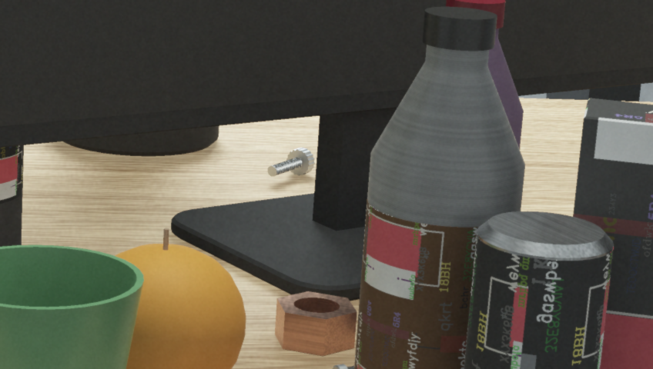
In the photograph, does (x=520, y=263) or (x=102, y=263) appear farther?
(x=102, y=263)

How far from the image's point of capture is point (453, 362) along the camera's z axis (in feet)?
2.398

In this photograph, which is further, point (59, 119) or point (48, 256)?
point (59, 119)

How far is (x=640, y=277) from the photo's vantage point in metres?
0.708

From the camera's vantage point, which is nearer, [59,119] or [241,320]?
[241,320]

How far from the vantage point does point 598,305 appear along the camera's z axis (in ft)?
2.204

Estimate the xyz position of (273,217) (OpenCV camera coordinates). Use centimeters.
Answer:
(-3.3, 2.1, 111.3)

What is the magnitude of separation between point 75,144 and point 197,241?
9.95 inches

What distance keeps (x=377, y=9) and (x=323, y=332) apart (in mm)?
240

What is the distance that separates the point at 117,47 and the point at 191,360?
0.225 m

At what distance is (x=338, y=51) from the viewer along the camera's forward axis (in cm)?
104.7

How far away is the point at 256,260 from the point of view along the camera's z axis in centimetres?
102.5

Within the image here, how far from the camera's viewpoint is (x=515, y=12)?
1.127m

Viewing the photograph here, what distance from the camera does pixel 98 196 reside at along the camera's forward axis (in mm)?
1170

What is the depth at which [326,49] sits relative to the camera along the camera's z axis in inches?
40.99

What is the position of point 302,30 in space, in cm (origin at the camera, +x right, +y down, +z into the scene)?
(-1.4, -9.0, 102.7)

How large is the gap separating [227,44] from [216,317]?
23.9 centimetres
